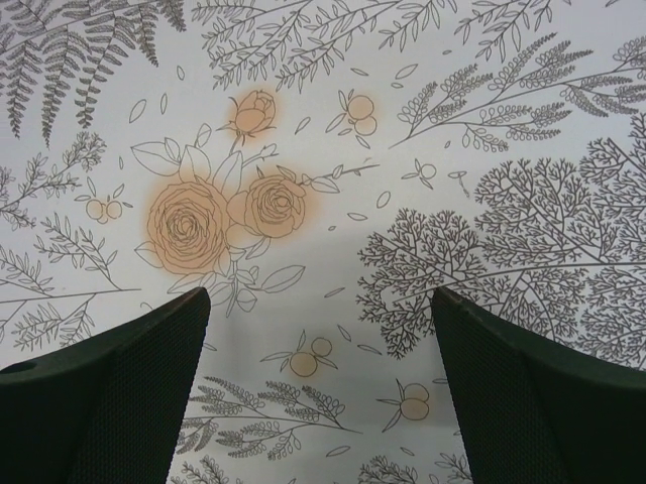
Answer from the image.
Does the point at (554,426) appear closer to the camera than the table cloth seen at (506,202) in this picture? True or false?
True
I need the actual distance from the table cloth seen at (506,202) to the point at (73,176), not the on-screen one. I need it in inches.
7.5 inches
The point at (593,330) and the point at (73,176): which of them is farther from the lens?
The point at (73,176)
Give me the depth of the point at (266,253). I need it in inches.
6.5 inches
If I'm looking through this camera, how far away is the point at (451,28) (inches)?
5.8 inches
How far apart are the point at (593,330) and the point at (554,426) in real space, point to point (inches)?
3.5 inches
